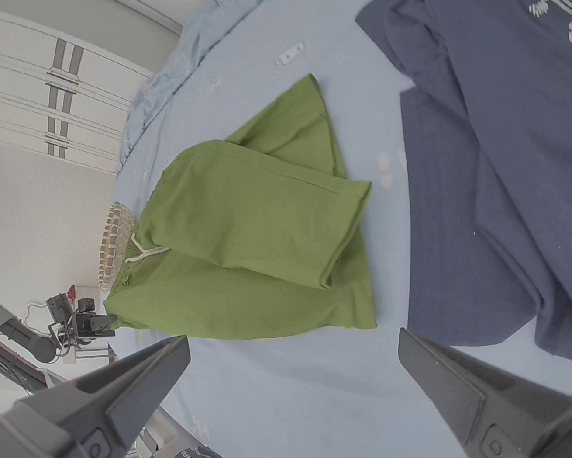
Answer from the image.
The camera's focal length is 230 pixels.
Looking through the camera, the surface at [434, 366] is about 60 mm away.
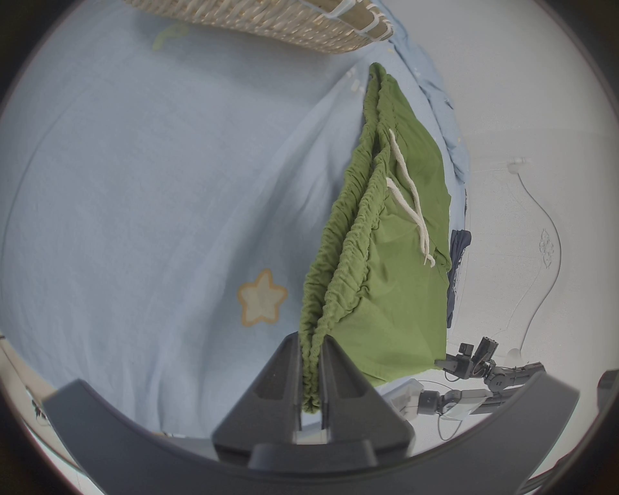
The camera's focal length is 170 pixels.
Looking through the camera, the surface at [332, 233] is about 104 mm away.
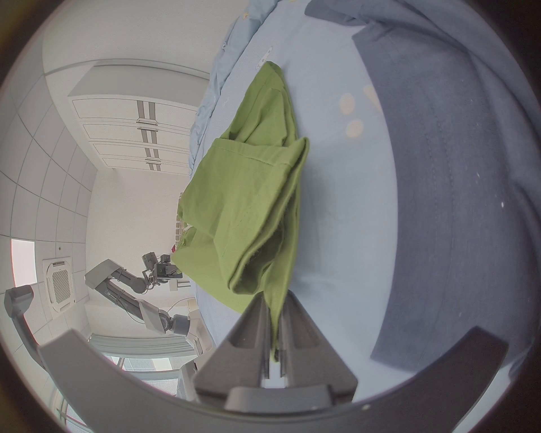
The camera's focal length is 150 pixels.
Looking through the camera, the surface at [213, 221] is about 195 mm away.
